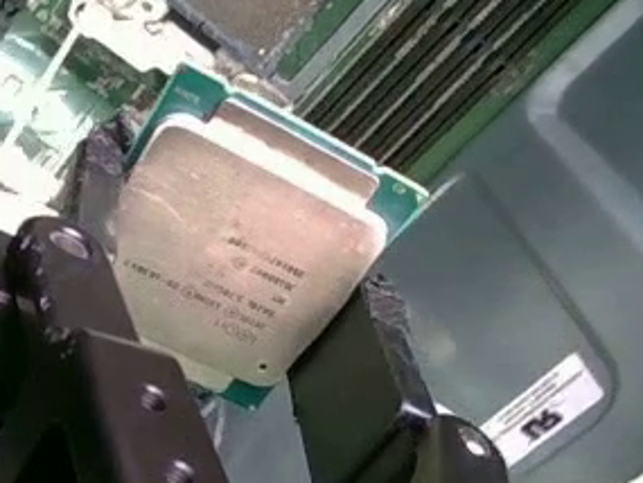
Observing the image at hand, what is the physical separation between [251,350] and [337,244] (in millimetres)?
24

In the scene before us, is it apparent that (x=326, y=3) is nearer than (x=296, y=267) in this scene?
No

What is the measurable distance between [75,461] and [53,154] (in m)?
0.213

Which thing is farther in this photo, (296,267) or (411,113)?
(411,113)

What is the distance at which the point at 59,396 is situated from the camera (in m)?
0.085

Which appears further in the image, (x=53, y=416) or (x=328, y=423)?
(x=328, y=423)

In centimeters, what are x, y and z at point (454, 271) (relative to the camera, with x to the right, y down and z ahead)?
(3.7, 0.9, 26.7)

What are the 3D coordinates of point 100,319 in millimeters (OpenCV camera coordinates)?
(-25, 9, 98)

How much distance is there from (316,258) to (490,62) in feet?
0.507

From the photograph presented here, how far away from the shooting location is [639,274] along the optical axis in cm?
21.5

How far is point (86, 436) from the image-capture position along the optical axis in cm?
7.8

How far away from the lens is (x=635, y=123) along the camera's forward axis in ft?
0.831

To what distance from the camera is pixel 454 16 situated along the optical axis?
0.898ft

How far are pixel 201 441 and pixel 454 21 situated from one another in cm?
21.4

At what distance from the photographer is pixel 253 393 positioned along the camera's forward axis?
0.159 meters

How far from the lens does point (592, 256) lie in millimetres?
230

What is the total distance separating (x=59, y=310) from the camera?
9.5 cm

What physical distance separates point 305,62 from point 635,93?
0.297 ft

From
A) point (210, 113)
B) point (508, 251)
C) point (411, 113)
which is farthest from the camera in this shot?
point (411, 113)

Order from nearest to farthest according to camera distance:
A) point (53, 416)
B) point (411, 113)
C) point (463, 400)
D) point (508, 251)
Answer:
1. point (53, 416)
2. point (463, 400)
3. point (508, 251)
4. point (411, 113)

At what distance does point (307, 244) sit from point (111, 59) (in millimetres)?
145

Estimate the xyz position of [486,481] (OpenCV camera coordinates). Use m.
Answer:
(0.021, 0.031, 0.117)

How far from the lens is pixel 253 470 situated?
284 mm
